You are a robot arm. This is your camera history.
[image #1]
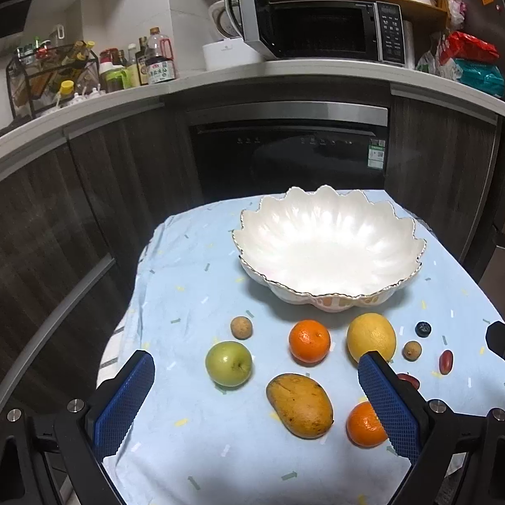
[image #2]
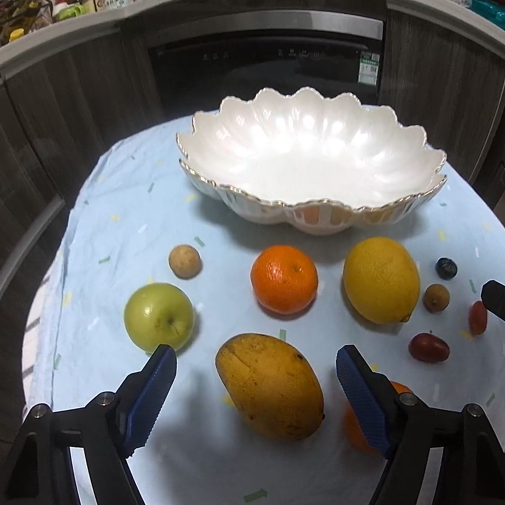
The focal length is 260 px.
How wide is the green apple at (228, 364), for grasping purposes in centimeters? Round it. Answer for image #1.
About 5cm.
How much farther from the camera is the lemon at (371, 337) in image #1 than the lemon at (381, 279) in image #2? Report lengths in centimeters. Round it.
9cm.
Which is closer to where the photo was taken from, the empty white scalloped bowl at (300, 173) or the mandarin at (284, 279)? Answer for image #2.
The mandarin.
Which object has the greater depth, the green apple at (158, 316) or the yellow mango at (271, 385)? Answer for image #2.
The green apple.
